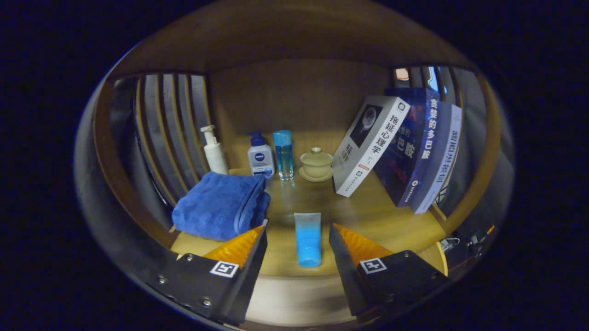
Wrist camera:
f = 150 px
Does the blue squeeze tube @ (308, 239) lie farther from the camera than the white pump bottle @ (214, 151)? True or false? false
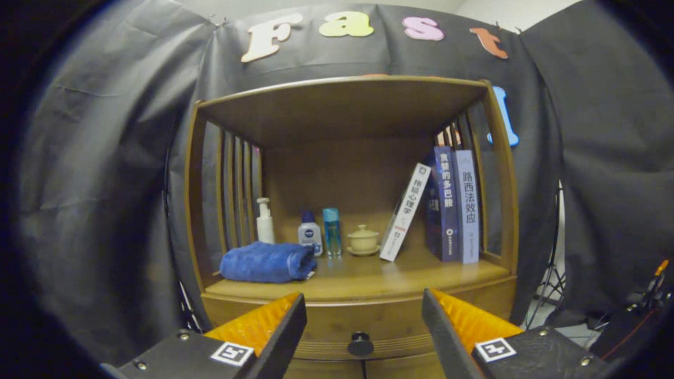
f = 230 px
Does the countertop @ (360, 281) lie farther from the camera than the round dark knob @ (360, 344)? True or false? true
